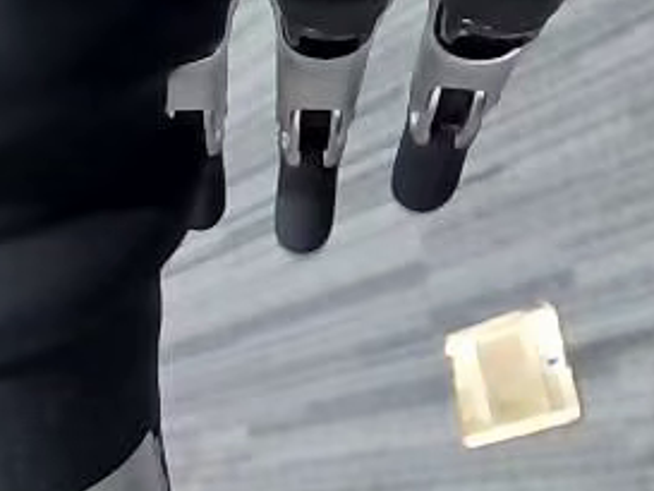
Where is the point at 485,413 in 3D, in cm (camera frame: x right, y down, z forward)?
(14.7, 15.6, 67.8)

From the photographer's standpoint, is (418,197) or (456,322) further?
(456,322)

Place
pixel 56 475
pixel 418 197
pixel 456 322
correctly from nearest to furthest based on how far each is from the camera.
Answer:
pixel 56 475 → pixel 418 197 → pixel 456 322

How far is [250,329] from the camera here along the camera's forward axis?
899 mm

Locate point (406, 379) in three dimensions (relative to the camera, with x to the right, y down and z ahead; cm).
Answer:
(8.1, 13.7, 73.9)

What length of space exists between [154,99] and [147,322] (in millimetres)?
22

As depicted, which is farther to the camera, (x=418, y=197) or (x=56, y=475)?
(x=418, y=197)

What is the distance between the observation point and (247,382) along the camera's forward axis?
2.886ft

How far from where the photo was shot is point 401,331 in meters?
0.756

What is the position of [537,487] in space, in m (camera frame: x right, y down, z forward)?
(0.184, 0.211, 0.630)

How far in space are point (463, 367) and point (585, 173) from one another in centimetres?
19.8

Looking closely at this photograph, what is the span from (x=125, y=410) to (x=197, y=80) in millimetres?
74

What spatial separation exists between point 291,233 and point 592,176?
21.04 inches

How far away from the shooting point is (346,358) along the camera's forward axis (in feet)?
2.607

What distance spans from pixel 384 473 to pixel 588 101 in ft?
1.273

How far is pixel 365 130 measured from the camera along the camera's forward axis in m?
0.860

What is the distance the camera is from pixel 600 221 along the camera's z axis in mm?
666

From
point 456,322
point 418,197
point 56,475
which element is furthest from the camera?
point 456,322

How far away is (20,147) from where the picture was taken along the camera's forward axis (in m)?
0.050

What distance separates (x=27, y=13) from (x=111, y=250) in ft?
0.060

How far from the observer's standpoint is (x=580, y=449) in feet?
2.023

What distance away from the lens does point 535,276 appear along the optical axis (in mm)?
686
